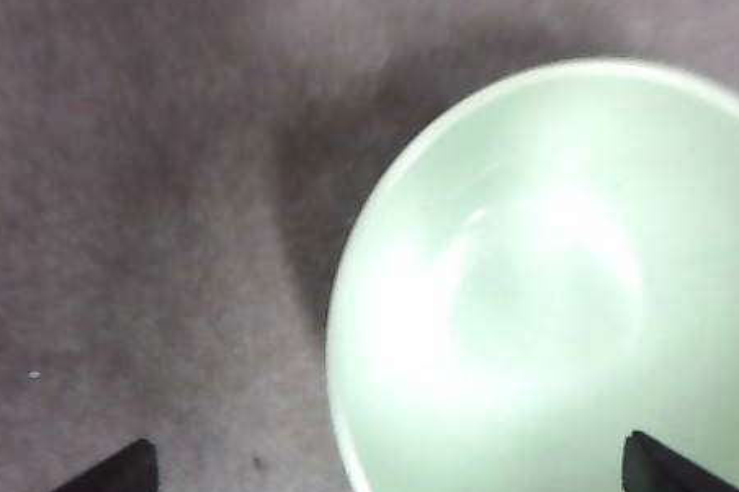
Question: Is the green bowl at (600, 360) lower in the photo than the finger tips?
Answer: No

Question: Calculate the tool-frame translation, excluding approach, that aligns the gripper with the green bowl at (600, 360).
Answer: Right by 6.0 centimetres and down by 2.8 centimetres

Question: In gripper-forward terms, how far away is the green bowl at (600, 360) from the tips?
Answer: 9.2 centimetres

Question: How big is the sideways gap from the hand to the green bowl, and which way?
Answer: Right by 6.0 centimetres

